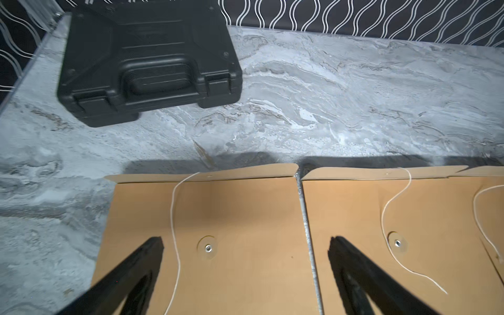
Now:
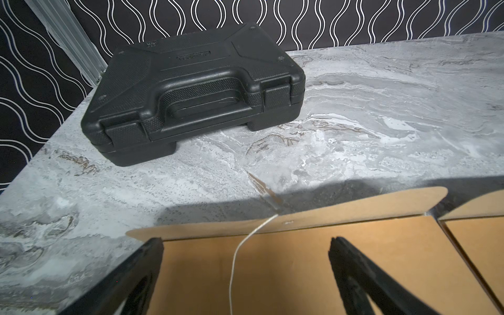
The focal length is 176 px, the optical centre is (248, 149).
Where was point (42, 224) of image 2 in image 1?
[32, 166]
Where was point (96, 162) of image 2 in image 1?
[69, 121]
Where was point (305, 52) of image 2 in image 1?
[264, 32]
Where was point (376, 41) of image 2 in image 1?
[328, 31]
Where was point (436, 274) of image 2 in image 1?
[285, 206]
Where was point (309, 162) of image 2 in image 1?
[238, 137]
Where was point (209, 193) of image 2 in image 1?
[164, 153]
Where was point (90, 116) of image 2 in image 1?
[64, 89]
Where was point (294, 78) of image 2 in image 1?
[232, 75]
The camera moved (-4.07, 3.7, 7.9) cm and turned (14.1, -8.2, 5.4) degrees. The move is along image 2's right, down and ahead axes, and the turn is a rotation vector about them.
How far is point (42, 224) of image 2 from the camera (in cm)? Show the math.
Same point in image 1: (32, 166)
Lens distortion: small
With the camera's turn undone = (32, 166) rotated by (-14.1, 8.2, -5.4) degrees = (79, 224)
Parallax in x = 79 - 42 = 37 px
Pixels from centre = 79 - 248 = -169 px
Depth = (focal length * move right - pixels from centre * move ahead) / parallax = (176 * (-4.07) - (-169) * 7.9) / 37 = (-716.32 - (-1335.1)) / 37 = 618.78 / 37 = 16.7 cm
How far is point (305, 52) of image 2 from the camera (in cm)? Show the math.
Same point in image 1: (264, 32)
Lens distortion: small, but non-square pixels can throw off triangulation
Depth: about 35.8 cm
